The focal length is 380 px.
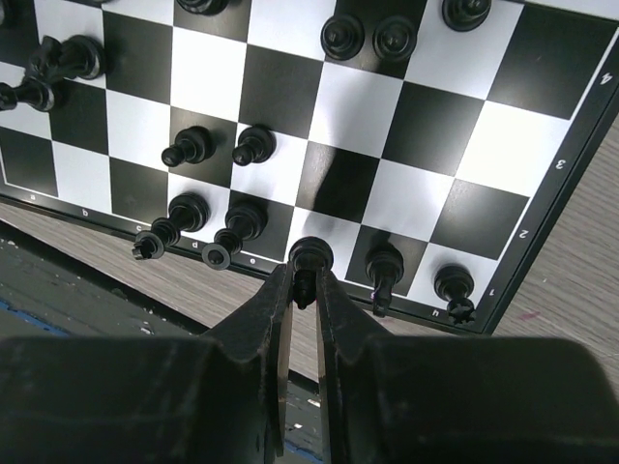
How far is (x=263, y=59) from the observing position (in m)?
0.149

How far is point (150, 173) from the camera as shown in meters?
0.182

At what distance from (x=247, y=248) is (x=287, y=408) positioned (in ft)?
0.444

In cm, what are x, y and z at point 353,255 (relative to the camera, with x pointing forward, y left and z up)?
(18.1, -2.0, -1.2)

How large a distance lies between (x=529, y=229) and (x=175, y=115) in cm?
16.1

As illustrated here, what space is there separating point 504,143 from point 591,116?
3.0 cm

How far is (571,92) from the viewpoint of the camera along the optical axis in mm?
135

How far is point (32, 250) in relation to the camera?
0.244 m

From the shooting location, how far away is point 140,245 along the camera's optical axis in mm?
148

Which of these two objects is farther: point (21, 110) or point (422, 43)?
point (21, 110)

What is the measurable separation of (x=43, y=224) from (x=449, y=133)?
238 millimetres

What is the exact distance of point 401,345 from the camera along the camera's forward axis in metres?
0.034

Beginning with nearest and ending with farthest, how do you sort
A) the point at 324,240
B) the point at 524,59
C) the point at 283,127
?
1. the point at 524,59
2. the point at 283,127
3. the point at 324,240

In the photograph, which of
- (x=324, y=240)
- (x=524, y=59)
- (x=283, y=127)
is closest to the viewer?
(x=524, y=59)

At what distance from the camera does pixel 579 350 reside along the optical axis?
34 mm

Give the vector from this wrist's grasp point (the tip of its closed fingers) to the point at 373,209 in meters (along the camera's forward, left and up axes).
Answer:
(0.019, -0.031, 0.028)

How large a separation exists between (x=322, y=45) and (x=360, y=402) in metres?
0.128

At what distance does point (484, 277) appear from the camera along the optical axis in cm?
17.3

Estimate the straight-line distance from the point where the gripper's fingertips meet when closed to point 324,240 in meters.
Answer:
0.035

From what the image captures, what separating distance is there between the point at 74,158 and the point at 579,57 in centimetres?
22.0

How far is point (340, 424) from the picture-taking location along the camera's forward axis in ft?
0.205

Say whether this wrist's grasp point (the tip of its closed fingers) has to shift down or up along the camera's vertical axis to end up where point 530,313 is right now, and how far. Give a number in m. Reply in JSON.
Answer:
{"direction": "down", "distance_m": 0.025}

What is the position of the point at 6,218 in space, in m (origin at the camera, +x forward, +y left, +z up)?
(0.237, 0.192, 0.008)

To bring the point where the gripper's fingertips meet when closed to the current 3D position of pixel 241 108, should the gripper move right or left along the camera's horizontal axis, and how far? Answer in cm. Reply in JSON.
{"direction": "left", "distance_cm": 2.7}

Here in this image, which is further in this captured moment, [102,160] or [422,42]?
[102,160]

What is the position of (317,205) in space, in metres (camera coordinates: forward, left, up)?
(0.172, -0.003, 0.012)

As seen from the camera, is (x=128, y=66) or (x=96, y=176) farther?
(x=96, y=176)
